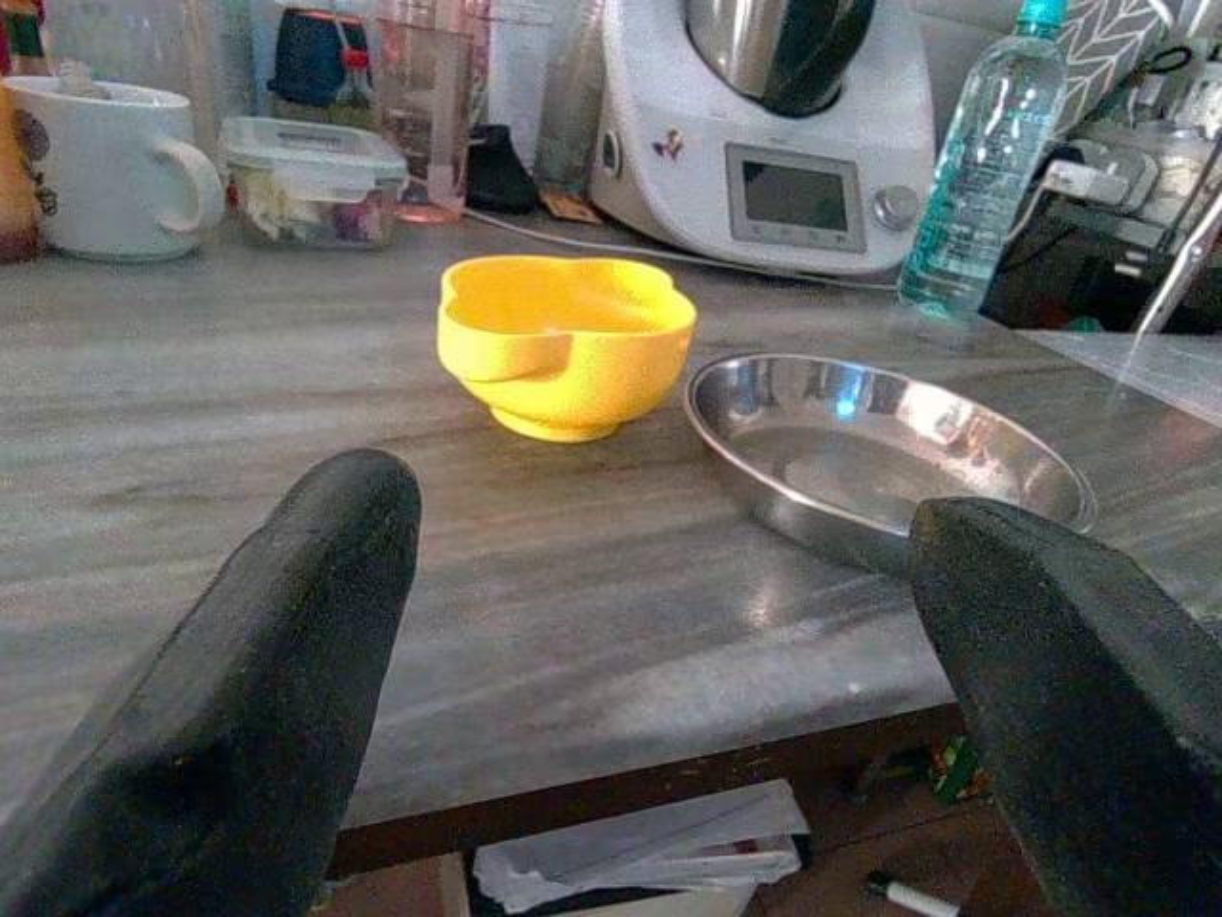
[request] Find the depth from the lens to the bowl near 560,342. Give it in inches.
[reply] 10.9 in
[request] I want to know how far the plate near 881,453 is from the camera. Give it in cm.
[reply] 34.9 cm
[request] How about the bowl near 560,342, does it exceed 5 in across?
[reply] no
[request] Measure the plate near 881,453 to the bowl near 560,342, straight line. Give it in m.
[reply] 0.162 m
